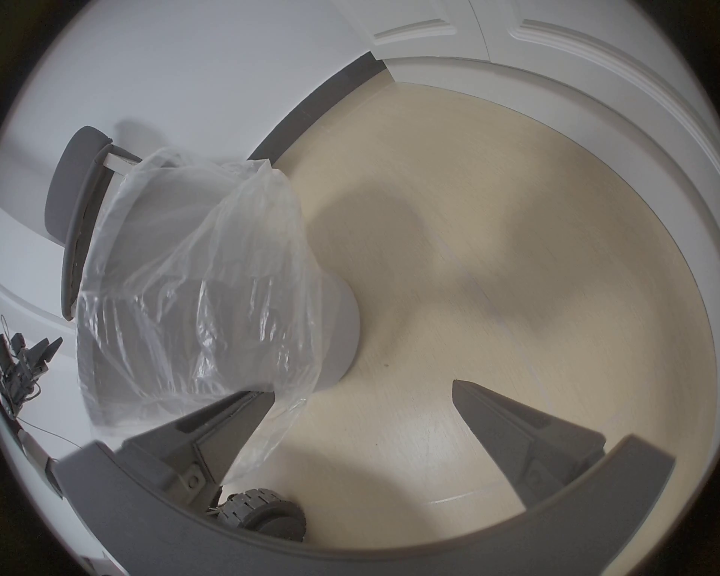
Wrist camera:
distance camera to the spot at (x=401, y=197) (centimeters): 26.6
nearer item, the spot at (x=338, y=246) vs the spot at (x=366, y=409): spot at (x=366, y=409)
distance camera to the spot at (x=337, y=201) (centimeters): 34.5
